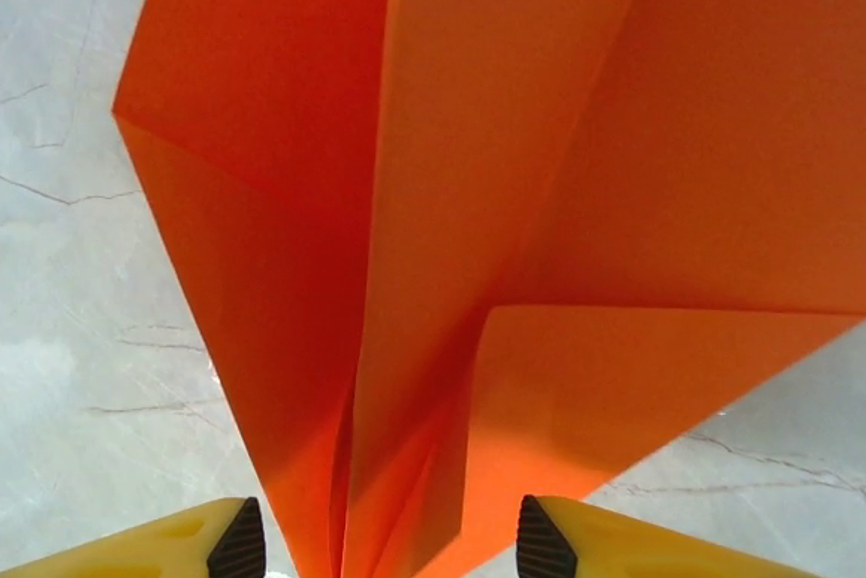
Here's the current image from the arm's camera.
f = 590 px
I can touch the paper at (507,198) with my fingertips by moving 20 mm to the right, 45 mm up and 29 mm forward.
